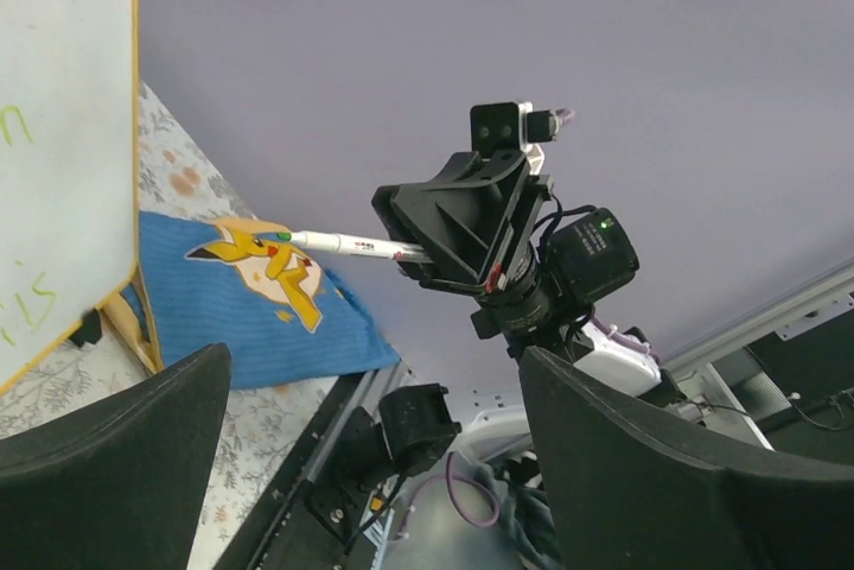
Q1. Along the gripper's pointing direction, how far is the fingertip plane from the marker?
(A) 4.1 inches
(B) 13.8 inches
(C) 2.3 inches
(D) 7.6 inches
A1. (A) 4.1 inches

Q2. right shift needed to reach the whiteboard @ [10, 71]?
(A) Yes
(B) No
A2. (B) No

Q3. Compute the distance along the gripper's forward axis from the finger tips to the whiteboard @ [10, 71].
(A) 16.5 inches
(B) 7.6 inches
A3. (B) 7.6 inches

